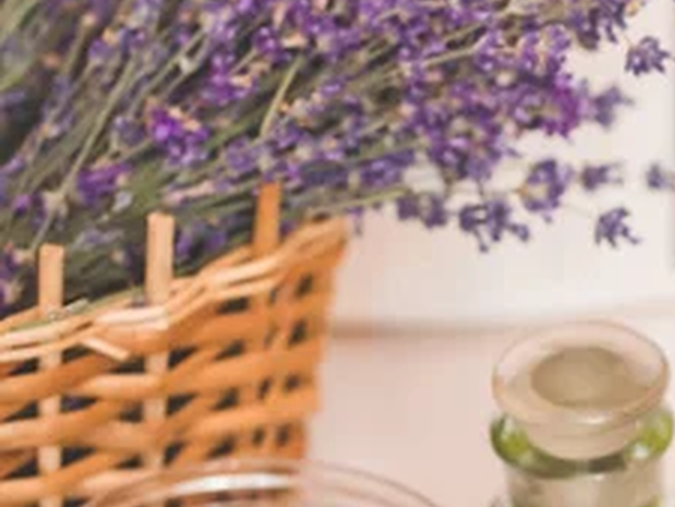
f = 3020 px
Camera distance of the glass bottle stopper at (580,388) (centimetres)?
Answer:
58.3 cm from the camera.
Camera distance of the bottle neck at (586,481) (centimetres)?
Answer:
58.2 cm from the camera.
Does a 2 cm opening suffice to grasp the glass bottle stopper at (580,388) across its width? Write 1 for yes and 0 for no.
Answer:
0
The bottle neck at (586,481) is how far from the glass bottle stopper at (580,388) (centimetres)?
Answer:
Just about 1.8 cm.
